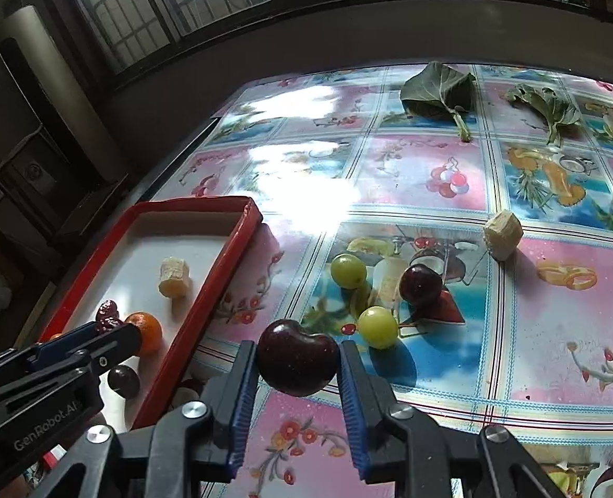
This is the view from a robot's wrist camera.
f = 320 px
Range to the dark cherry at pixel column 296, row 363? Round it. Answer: 11 centimetres.
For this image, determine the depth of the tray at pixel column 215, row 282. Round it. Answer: 24 centimetres.
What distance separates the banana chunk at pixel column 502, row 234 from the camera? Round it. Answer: 19 centimetres.
